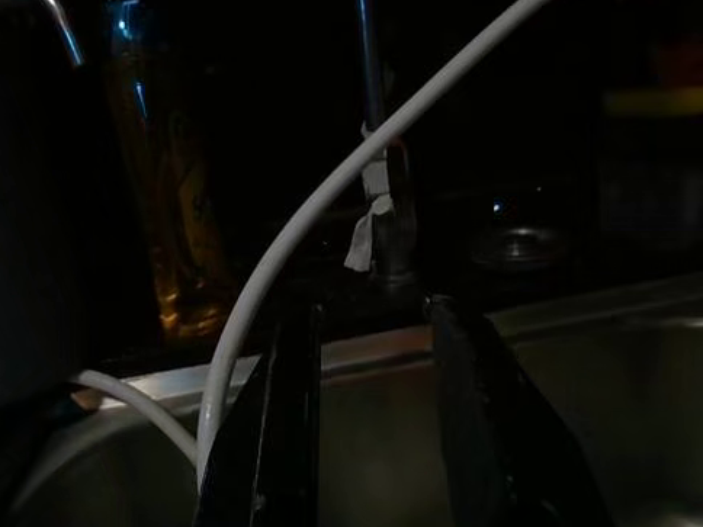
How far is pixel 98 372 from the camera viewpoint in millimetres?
405

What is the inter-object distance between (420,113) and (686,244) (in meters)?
0.275

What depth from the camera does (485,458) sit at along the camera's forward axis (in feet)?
0.242

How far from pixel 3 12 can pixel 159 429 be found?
26.5 centimetres

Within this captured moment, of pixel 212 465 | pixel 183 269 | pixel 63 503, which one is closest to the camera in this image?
pixel 212 465

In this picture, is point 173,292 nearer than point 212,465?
No

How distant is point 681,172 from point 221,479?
0.476m

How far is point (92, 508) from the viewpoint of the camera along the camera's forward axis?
1.216 feet

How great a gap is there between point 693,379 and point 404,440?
20.4 centimetres

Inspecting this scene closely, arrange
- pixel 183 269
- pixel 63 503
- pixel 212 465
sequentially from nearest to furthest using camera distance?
pixel 212 465, pixel 63 503, pixel 183 269

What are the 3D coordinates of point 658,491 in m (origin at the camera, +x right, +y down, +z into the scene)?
(0.227, 0.168, 0.451)

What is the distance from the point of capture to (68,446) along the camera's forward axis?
0.379 m

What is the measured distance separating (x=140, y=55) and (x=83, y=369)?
0.216 m

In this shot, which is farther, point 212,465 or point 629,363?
point 629,363

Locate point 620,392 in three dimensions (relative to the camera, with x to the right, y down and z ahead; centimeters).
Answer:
(19.2, 9.1, 42.9)

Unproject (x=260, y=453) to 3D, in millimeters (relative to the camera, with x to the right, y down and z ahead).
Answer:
(-11, 22, 70)

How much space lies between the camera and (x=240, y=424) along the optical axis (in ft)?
0.247

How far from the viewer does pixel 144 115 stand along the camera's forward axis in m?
0.383

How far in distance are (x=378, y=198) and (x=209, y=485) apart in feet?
1.221

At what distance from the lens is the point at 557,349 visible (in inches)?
16.51

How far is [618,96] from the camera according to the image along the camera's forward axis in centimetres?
47.0

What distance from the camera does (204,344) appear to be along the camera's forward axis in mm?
429
